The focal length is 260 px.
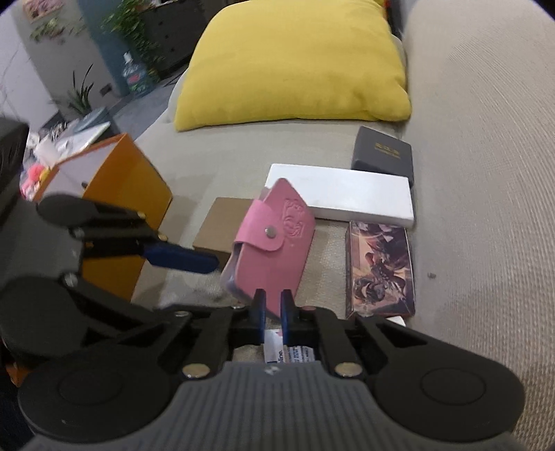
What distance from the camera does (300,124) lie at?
0.371m

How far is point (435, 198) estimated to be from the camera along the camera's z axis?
19.6 centimetres

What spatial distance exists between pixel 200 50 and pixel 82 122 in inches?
42.95

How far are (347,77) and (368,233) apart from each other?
24.5 cm

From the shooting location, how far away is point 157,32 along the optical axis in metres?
1.915

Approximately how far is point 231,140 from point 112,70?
2.846 metres

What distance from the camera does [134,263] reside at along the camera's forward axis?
0.265 metres

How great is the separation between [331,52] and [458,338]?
39.5 cm

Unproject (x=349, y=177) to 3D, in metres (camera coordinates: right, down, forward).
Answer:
(0.073, -0.062, 0.252)

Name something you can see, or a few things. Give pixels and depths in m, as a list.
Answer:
- beige sofa (468, 173): 0.144 m
- yellow cushion (295, 66): 0.331 m

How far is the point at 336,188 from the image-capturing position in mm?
248

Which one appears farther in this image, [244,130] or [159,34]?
[159,34]

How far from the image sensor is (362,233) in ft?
0.731

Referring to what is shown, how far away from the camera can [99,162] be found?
0.284 meters

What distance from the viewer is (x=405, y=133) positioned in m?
0.315

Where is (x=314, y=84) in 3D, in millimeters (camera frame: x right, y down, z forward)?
(53, -227, 328)

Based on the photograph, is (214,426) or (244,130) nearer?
(214,426)

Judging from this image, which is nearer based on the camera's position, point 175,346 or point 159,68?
point 175,346
